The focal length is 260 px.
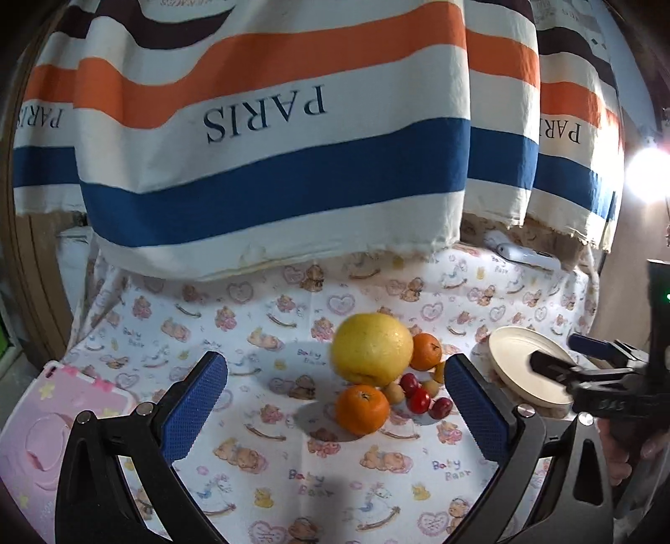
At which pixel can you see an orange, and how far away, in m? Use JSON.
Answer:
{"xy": [362, 409], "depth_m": 0.206}

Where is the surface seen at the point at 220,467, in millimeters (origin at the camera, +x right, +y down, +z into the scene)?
(-97, 160, 160)

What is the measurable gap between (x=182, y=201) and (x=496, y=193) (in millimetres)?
340

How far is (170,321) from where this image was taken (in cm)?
30.4

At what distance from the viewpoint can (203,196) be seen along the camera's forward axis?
0.219 metres

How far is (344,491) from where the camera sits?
0.521ft

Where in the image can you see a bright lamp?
(649, 176)

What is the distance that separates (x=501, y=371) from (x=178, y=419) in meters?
0.355

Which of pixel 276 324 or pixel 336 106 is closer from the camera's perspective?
pixel 336 106

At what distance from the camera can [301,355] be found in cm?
31.7

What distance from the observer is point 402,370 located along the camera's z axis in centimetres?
24.9

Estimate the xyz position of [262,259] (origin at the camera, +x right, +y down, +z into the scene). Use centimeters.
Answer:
(-6.8, -1.9, 23.8)

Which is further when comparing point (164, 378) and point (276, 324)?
point (276, 324)

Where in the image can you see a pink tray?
(50,419)

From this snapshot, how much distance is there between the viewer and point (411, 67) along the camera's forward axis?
0.537 feet

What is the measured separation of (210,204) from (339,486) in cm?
28.1

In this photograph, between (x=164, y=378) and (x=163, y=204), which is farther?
(x=164, y=378)

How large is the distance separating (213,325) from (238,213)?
17.1cm

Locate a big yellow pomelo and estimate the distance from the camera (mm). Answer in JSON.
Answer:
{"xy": [373, 350], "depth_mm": 236}

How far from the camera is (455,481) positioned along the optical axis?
16.3cm

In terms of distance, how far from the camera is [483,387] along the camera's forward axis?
7.4 centimetres
